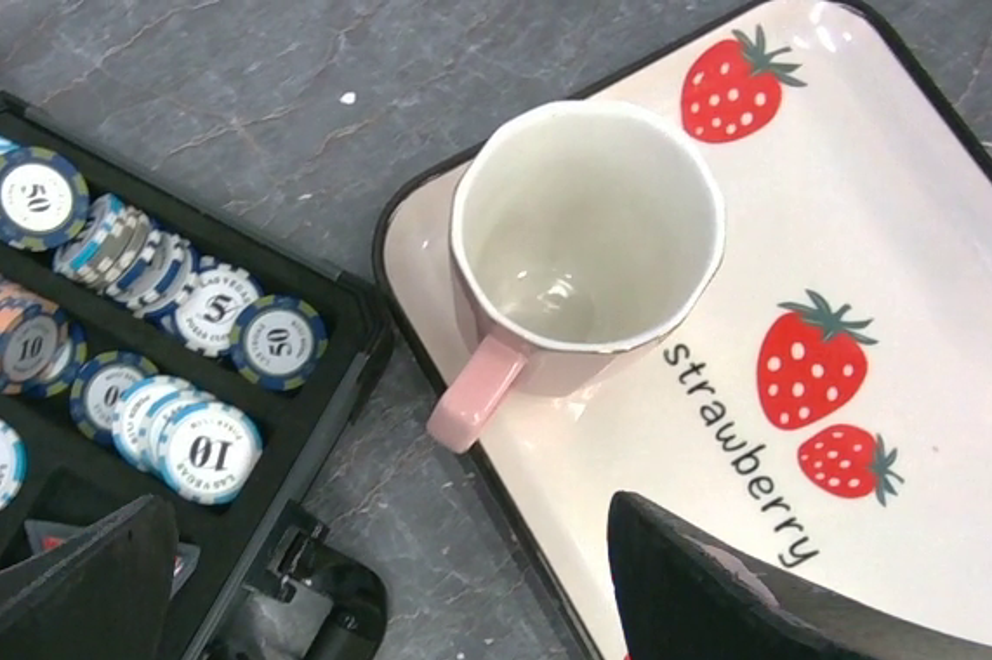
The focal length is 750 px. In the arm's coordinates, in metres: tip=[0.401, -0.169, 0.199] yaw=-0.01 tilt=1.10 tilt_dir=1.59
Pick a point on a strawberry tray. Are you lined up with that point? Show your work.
Strawberry tray: at (869, 417)
Going straight down, the gripper lands at: (423, 552)
Error right in the image ≈ 0.196 m
Error up in the image ≈ 0.055 m
Image right, in the arm's axes = (cos(yaw), sin(yaw)) = (cos(-0.01), sin(-0.01)) = (1.000, -0.010)
Image up, in the arm's axes = (-sin(yaw), cos(yaw)) = (0.010, 1.000)
Move = error right * image right + error up * image up = 0.196 * (1.000, -0.010) + 0.055 * (0.010, 1.000) = (0.197, 0.053) m
New position = tip + move = (0.401, -0.169) + (0.197, 0.053) = (0.598, -0.116) m
Length of the move = sqrt(0.197^2 + 0.053^2) = 0.204 m
Lined up (within 0.02 m)? 0.204 >= 0.02, so no
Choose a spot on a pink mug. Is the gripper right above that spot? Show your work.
Pink mug: at (588, 198)
Going straight down, the gripper lands at: (423, 552)
Error right in the image ≈ 0.065 m
Error up in the image ≈ 0.120 m
Image right, in the arm's axes = (cos(yaw), sin(yaw)) = (cos(-0.01), sin(-0.01)) = (1.000, -0.010)
Image up, in the arm's axes = (-sin(yaw), cos(yaw)) = (0.010, 1.000)
Move = error right * image right + error up * image up = 0.065 * (1.000, -0.010) + 0.120 * (0.010, 1.000) = (0.066, 0.119) m
New position = tip + move = (0.401, -0.169) + (0.066, 0.119) = (0.467, -0.050) m
Length of the move = sqrt(0.066^2 + 0.119^2) = 0.136 m
Lined up (within 0.02 m)? 0.136 >= 0.02, so no
